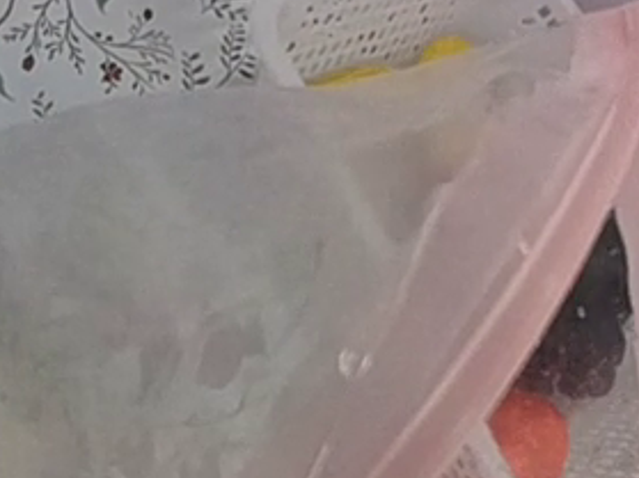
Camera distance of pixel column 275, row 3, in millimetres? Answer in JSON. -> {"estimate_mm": 358}
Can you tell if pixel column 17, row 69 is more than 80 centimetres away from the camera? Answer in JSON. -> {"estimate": false}
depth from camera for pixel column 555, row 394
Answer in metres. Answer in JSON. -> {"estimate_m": 0.421}
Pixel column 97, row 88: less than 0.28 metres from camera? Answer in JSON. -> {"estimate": false}
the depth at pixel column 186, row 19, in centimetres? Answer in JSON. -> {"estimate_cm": 46.0}
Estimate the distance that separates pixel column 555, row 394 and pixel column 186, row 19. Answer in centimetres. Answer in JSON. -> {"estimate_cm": 30.8}
